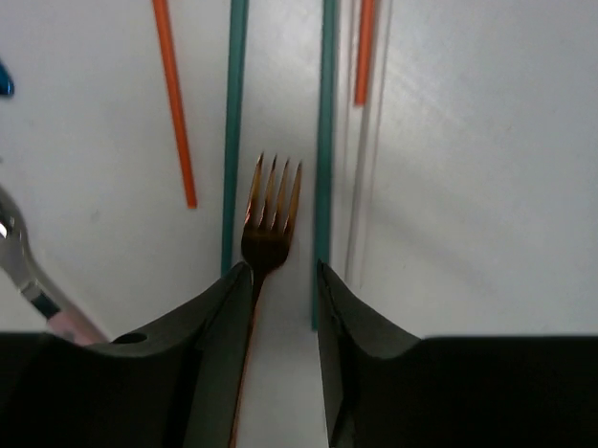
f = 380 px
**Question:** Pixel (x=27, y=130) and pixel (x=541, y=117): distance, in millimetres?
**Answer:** Around 230 millimetres

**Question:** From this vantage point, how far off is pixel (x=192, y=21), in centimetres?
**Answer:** Around 16 centimetres

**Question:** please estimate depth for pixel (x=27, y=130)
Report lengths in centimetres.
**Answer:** Around 17 centimetres

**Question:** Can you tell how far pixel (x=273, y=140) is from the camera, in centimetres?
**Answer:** Around 17 centimetres

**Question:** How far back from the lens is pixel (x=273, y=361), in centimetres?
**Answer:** Around 20 centimetres

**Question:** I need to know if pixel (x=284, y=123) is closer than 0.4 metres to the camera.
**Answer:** Yes

